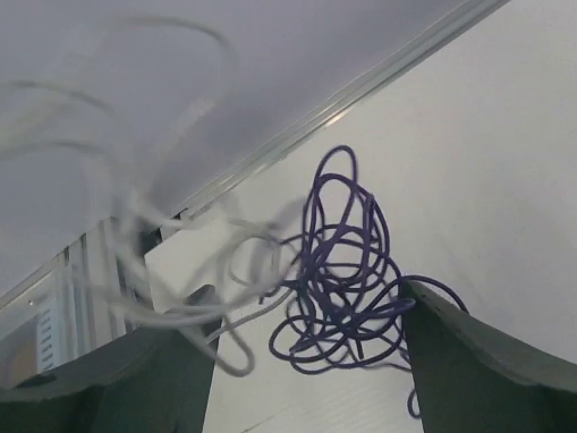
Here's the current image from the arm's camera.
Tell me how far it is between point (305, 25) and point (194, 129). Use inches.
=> Around 6.0 in
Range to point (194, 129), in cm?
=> Around 46.7 cm
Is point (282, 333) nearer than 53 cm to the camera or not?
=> Yes
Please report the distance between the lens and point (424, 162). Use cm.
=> Around 34.2 cm
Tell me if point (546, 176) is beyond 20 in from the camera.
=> No
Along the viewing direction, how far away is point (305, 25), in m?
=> Around 0.413 m
